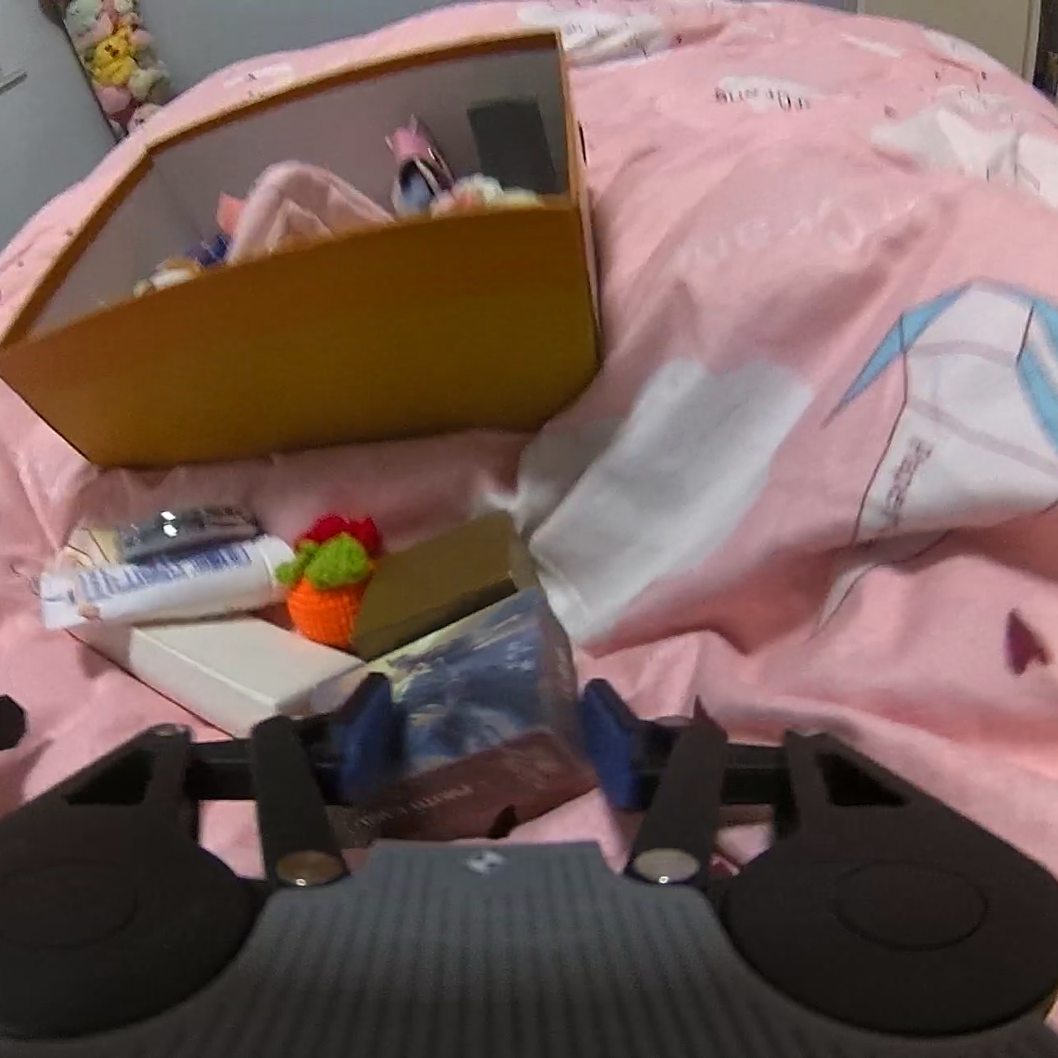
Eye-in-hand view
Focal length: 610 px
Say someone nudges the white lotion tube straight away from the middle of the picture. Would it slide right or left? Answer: Left
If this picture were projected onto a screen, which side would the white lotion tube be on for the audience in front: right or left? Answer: Left
